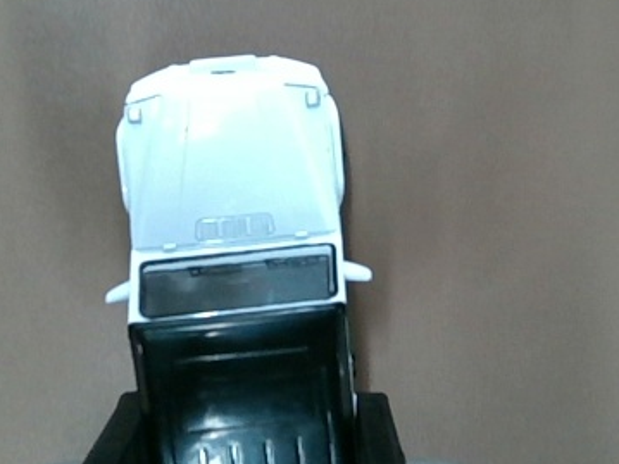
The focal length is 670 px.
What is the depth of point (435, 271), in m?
0.18
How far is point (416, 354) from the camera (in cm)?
18.5
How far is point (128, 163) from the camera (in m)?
0.15
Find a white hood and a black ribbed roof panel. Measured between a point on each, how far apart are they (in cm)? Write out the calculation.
White hood: pixel (233, 159), depth ≈ 15.1 cm
Black ribbed roof panel: pixel (250, 461), depth ≈ 13.9 cm
Gap in the image plane ≈ 6.3 cm
Depth gap = 15.1 - 13.9 = 1.2 cm
Distance = √(gap in the image plane² + depth gap²) = √(6.3² + 1.2²) = 6.4 cm
